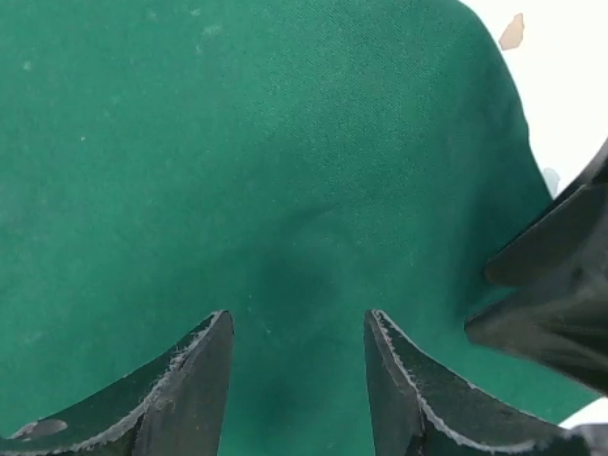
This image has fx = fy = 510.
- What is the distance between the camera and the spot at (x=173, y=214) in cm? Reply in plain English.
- The spot at (x=173, y=214) lies at roughly 18.8 centimeters from the camera.
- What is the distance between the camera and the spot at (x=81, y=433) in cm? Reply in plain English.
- The spot at (x=81, y=433) lies at roughly 6.7 centimeters from the camera.
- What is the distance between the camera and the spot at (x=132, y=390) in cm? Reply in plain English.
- The spot at (x=132, y=390) lies at roughly 8.8 centimeters from the camera.
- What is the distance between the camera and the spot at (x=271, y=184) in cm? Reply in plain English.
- The spot at (x=271, y=184) lies at roughly 19.0 centimeters from the camera.
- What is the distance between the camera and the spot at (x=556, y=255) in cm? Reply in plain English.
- The spot at (x=556, y=255) lies at roughly 19.9 centimeters from the camera.
